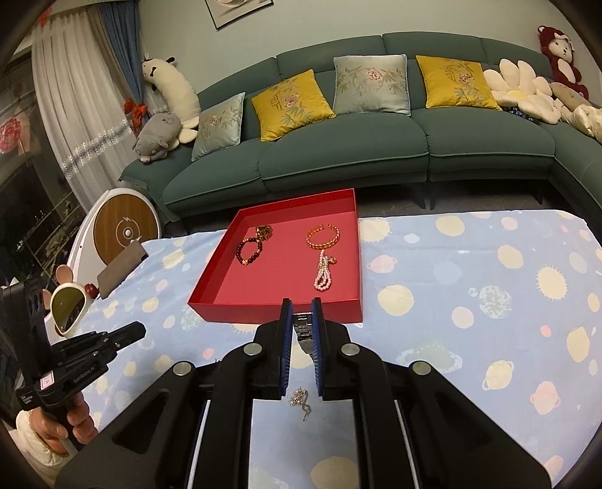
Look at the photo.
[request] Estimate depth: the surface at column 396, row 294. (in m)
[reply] About 0.271 meters
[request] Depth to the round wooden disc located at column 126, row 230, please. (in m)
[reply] About 1.024 meters
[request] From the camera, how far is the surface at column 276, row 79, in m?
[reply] About 1.245 meters
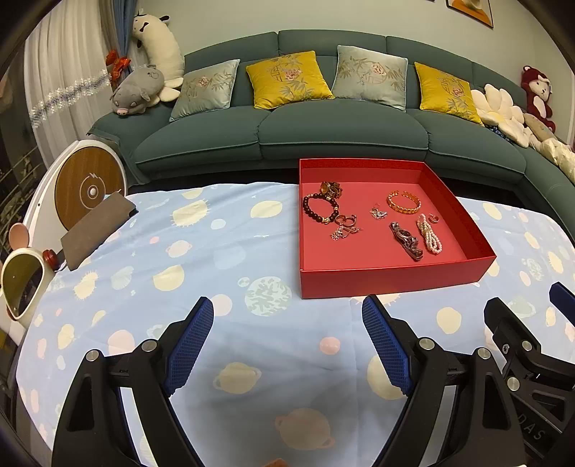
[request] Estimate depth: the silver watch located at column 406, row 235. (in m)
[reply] About 0.273 meters
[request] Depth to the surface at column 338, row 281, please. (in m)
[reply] About 0.204 meters
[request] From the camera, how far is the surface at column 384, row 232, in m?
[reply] About 0.292 meters
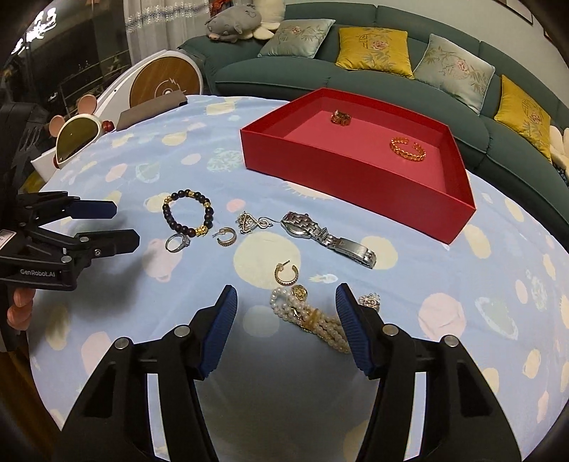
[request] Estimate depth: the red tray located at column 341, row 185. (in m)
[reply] About 0.195 meters
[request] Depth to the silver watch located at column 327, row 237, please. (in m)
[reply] About 0.178 meters
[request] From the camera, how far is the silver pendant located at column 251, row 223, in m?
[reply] About 0.192 meters
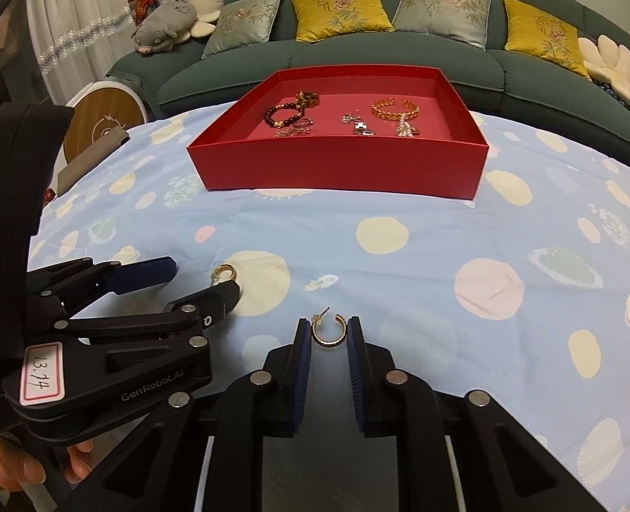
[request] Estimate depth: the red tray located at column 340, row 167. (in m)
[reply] About 0.192 meters
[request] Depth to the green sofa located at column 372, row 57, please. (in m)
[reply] About 0.667 meters
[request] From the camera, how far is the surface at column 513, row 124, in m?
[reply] About 0.256 meters
